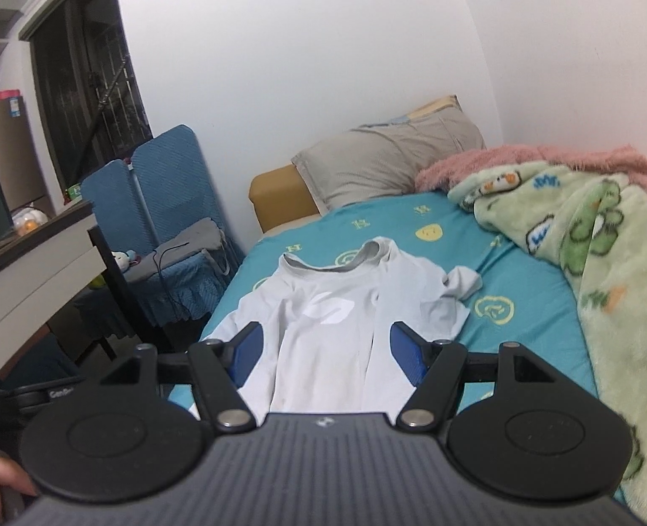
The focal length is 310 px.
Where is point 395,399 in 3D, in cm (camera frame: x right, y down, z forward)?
(7.9, 15.1, 31.6)

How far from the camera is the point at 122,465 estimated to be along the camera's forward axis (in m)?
0.04

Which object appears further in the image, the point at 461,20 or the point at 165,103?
the point at 165,103

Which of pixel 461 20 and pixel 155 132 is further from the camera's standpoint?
pixel 155 132

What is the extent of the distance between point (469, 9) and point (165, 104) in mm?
1393

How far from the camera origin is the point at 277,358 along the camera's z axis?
45.1 cm

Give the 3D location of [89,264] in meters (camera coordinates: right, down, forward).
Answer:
(-0.611, 0.010, 0.652)

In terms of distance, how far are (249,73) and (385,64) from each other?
54.7 centimetres

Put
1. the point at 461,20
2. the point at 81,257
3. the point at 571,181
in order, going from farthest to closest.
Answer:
the point at 461,20, the point at 81,257, the point at 571,181

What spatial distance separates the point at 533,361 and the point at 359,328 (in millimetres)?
393

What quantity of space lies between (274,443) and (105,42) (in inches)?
78.71

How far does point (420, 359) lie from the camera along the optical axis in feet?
0.31

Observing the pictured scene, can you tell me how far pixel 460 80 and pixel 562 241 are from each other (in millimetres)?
965

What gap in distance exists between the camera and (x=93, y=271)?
66.5 cm

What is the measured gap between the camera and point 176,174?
1244 millimetres

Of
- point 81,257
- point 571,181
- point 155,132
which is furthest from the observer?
point 155,132

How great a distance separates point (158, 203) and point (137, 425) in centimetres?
146.4

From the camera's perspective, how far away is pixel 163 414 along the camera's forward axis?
2.16 inches

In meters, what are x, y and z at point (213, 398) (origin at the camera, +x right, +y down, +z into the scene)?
(-0.025, 0.031, 0.063)

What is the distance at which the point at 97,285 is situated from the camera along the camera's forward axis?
104.8 centimetres

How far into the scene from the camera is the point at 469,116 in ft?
3.60

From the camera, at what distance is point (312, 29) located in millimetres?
989
